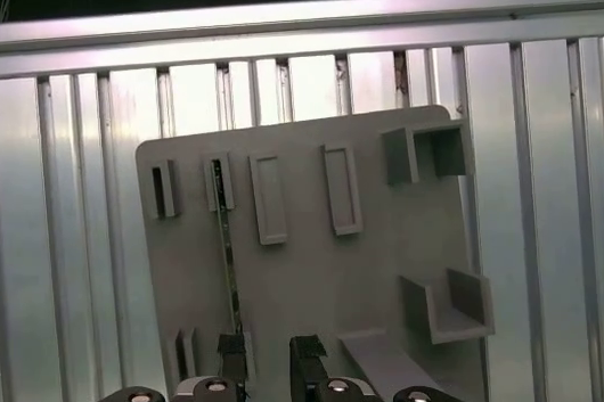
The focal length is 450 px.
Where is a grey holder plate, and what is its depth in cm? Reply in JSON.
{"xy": [347, 221], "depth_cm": 28.5}
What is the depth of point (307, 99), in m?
0.301
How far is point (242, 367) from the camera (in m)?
0.129
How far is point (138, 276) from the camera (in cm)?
30.0
